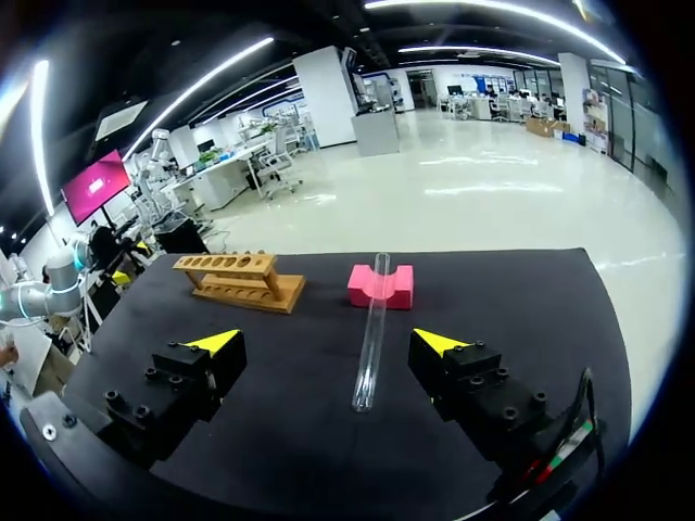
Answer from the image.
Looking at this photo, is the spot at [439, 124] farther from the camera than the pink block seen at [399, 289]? yes
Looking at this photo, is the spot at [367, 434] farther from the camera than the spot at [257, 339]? no
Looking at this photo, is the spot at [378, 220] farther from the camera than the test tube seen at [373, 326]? yes
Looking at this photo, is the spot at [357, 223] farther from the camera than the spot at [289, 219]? no
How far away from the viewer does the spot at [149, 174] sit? approximately 203 cm
